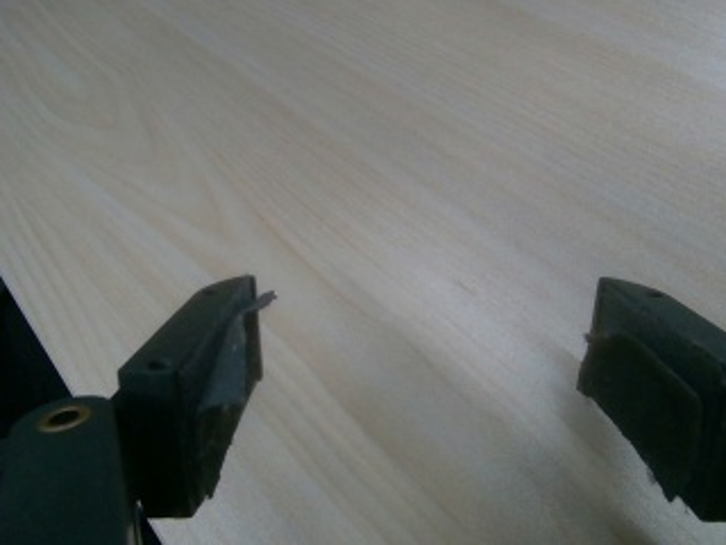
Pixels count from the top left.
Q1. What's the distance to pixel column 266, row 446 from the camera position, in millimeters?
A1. Roughly 128 millimeters from the viewpoint.

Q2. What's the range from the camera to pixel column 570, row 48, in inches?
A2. About 6.4 inches from the camera.

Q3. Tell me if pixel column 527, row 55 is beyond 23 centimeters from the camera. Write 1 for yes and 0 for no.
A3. 0

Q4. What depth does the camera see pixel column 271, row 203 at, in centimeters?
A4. 16.2 centimeters or so.

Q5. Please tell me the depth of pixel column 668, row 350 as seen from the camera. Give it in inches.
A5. I'd say 2.8 inches.

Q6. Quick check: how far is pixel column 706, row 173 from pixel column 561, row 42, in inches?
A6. About 2.6 inches apart.

